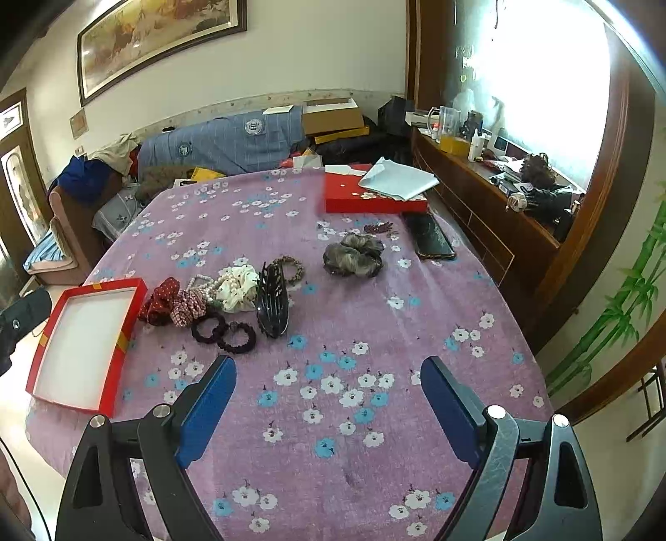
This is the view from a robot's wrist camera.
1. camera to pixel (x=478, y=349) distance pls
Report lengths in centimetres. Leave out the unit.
30.5
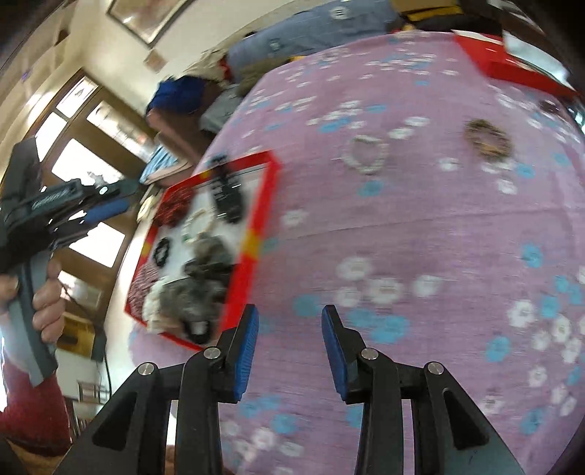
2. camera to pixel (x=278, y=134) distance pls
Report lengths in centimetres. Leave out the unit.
34.4
